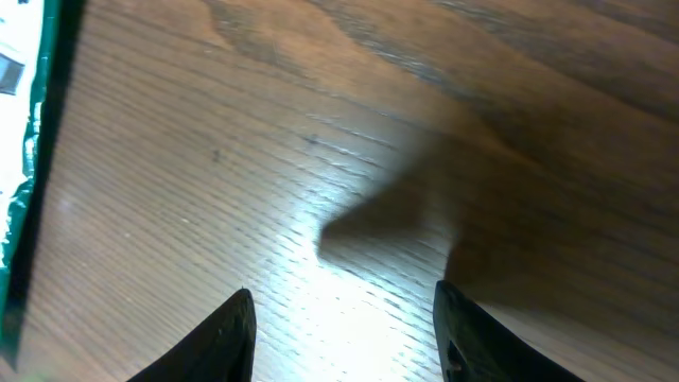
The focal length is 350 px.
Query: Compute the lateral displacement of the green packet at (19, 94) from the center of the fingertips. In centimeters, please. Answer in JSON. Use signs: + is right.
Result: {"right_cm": -12.4}
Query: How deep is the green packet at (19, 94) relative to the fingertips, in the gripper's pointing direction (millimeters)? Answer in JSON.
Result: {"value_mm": 64}
